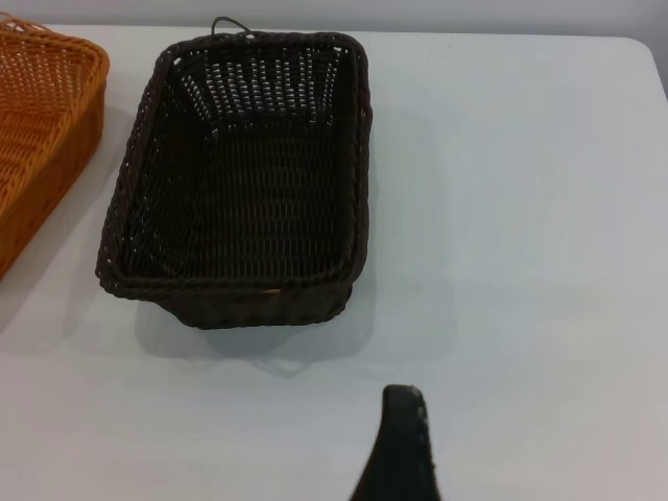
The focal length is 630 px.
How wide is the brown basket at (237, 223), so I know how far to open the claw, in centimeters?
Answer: Best guess: 19.7 centimeters.
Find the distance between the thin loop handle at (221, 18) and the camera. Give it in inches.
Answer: Maybe 30.1 inches.
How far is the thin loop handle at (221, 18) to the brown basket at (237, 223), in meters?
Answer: Somewhere around 0.316 meters.
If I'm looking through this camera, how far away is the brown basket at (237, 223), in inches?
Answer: About 22.9 inches.
